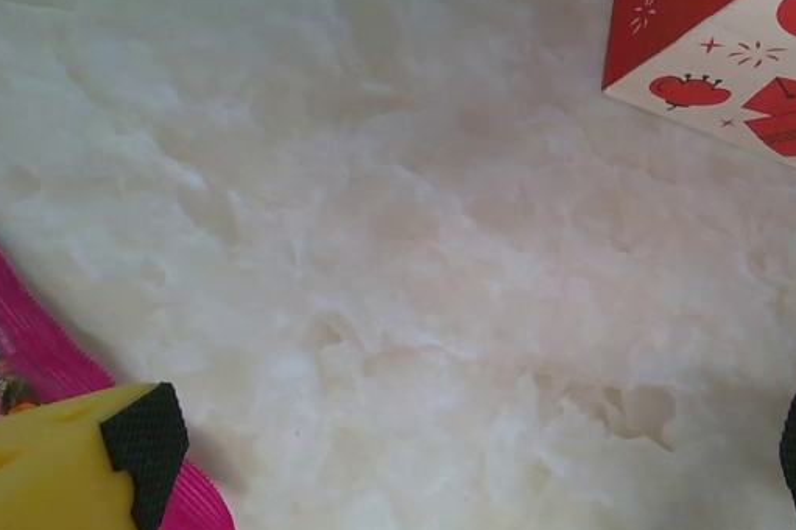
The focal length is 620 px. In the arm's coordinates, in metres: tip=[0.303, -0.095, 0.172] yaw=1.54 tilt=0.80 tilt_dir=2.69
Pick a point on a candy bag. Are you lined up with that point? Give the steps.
Candy bag: at (38, 365)
Spot straight below the gripper: (319, 380)
Offset right in the picture ≈ -0.088 m
Offset up in the picture ≈ 0.005 m
Picture right, in the arm's axes = (cos(yaw), sin(yaw)) = (cos(1.54), sin(1.54)) = (0.031, 1.000)
Picture up, in the arm's axes = (-sin(yaw), cos(yaw)) = (-1.000, 0.031)
Move = offset right × picture right + offset up × picture up = -0.088 × (0.031, 1.000) + 0.005 × (-1.000, 0.031) = (-0.008, -0.088) m
Goal = tip + move = (0.303, -0.095) + (-0.008, -0.088) = (0.295, -0.183) m
Distance to move = √((-0.008)² + (-0.088)²) = 0.088 m
Lined up (within 0.02 m)? 0.088 ≥ 0.02, so no
